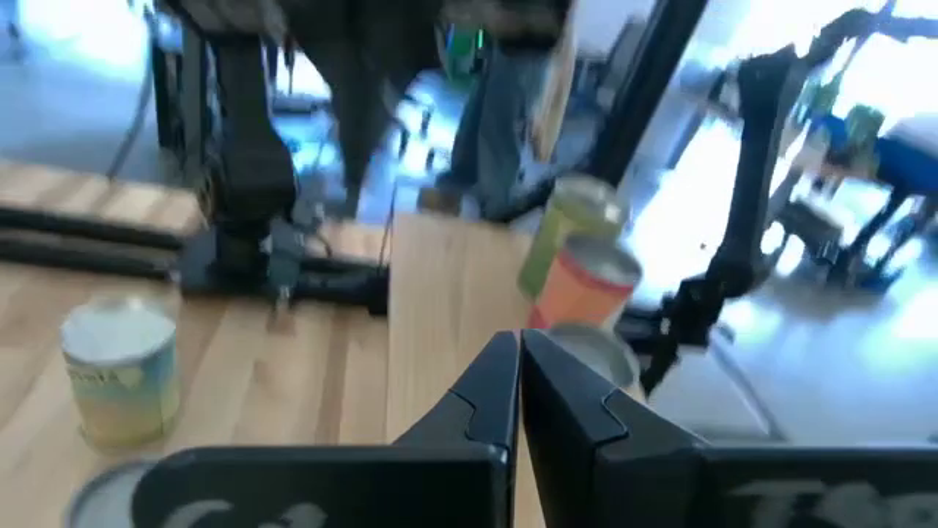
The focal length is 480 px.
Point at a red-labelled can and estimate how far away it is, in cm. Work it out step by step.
Location: (594, 276)
Endpoints: (549, 274), (622, 304)
Span in pixels = √((622 − 549)² + (304 − 274)²) = 79 px
Physical span ≈ 5.4 cm
Depth = focal length × physical span / span in pixels = 480 × 5.4 / 79 = 32.8 cm
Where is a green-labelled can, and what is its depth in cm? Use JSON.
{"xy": [584, 210], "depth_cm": 36.6}
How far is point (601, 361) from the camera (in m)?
0.303
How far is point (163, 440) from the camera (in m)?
0.373
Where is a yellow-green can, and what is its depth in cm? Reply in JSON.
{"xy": [119, 330], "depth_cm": 32.8}
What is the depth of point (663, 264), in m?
2.649
